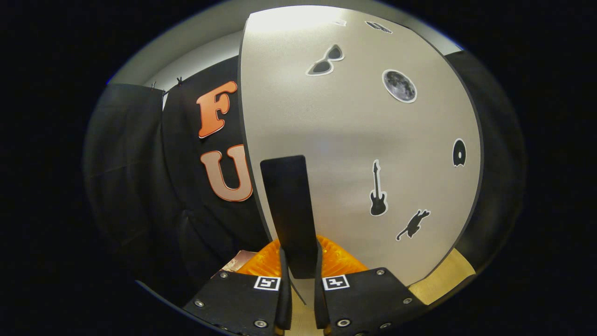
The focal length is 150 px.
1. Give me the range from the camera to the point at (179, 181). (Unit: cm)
64.0 centimeters
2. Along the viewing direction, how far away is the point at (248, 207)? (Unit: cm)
64.4 centimeters
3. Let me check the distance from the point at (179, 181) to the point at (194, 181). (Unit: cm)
12.1 centimeters
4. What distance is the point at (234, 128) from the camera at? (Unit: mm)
590 millimeters
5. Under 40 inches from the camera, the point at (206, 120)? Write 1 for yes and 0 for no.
1
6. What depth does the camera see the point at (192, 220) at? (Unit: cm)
67.3 centimeters
